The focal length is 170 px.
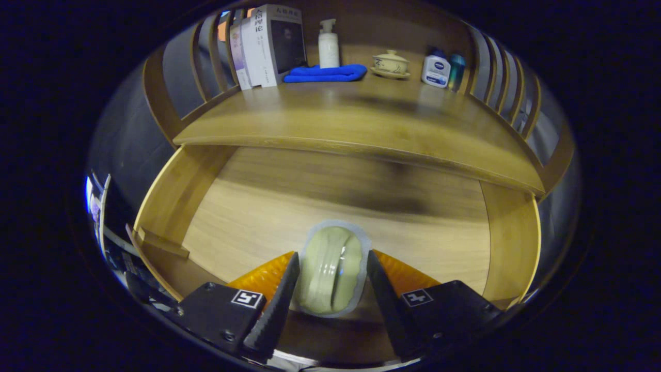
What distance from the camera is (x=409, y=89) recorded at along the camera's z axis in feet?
0.729

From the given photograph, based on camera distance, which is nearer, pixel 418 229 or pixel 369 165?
pixel 418 229

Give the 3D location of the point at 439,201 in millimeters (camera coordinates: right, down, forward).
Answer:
(151, 14, 210)

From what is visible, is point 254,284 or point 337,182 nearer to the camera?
point 254,284

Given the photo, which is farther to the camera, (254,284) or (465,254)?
(465,254)

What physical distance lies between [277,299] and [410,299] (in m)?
0.071

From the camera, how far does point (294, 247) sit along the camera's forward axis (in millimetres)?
181

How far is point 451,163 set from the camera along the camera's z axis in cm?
11.1

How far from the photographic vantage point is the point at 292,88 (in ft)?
0.729

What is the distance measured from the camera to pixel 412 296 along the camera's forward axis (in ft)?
0.206

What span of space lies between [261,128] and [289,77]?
0.187 m

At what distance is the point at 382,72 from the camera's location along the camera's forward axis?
0.246m

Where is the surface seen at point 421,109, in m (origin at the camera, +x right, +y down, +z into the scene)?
(0.108, -0.119, 0.167)

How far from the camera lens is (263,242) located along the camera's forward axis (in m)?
0.186

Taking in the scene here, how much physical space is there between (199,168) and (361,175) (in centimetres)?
26.1

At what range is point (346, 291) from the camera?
0.394ft

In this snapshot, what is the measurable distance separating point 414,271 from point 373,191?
143 mm

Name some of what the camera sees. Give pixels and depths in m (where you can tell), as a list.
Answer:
- counter (361,123): 0.141 m
- packet (331,273)
- drawer (331,216): 0.204 m
